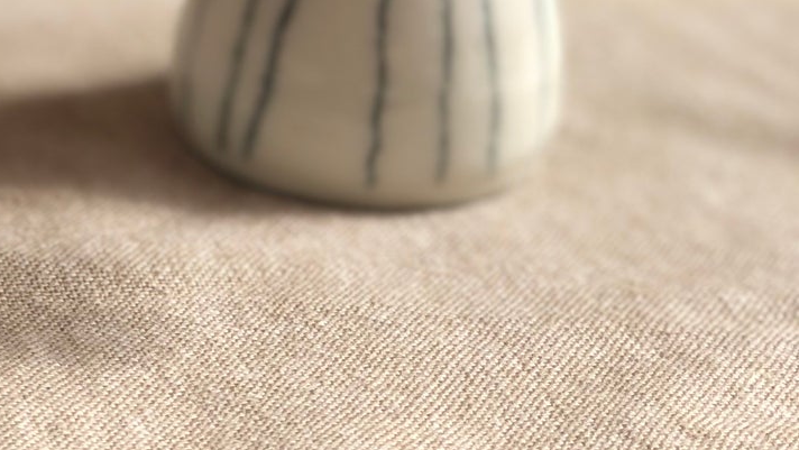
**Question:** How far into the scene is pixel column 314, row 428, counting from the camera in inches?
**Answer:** Approximately 17.1 inches

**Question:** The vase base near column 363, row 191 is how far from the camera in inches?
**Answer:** Approximately 18.8 inches

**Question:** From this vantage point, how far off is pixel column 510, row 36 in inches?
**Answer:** Approximately 18.7 inches

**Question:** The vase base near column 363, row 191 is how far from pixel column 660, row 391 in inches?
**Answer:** Approximately 2.1 inches

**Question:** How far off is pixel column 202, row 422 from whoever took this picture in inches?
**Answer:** Approximately 17.1 inches

